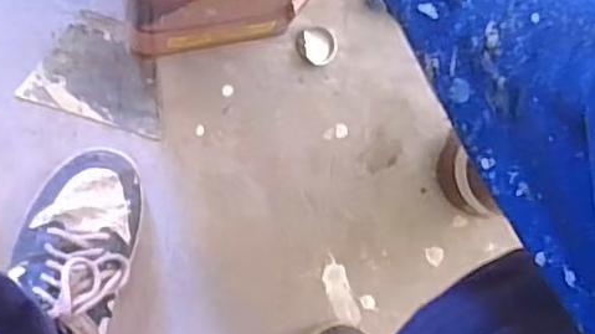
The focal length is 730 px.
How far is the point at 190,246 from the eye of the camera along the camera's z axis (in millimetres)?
745

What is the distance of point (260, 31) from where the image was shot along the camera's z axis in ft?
2.346

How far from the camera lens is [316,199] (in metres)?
0.772

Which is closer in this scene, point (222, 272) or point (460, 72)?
point (460, 72)

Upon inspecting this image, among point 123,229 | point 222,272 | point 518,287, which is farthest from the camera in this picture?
point 222,272

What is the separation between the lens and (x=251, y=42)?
753 mm

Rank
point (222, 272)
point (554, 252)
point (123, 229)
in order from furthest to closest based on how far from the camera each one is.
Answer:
point (222, 272) → point (123, 229) → point (554, 252)

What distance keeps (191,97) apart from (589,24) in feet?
1.625

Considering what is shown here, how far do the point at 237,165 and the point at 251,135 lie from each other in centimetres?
3.4

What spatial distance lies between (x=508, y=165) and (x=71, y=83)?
0.504 m

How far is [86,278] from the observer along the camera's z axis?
629 millimetres

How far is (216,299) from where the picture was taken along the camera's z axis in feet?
2.466

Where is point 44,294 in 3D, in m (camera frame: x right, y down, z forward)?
(-0.220, 0.111, 0.624)

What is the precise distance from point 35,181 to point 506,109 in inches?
20.54

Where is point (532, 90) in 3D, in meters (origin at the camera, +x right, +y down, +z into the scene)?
(0.104, -0.034, 0.330)

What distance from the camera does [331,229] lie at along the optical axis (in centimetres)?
77.5

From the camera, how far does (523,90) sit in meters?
0.335

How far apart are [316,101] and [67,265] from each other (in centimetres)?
30.5

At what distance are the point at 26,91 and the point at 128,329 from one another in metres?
0.259

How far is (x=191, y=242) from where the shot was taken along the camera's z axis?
0.746 m

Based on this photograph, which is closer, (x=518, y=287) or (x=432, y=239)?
(x=518, y=287)

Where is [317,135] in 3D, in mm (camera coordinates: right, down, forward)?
(20, -33, 773)

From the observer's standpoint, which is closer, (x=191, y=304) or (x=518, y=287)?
(x=518, y=287)
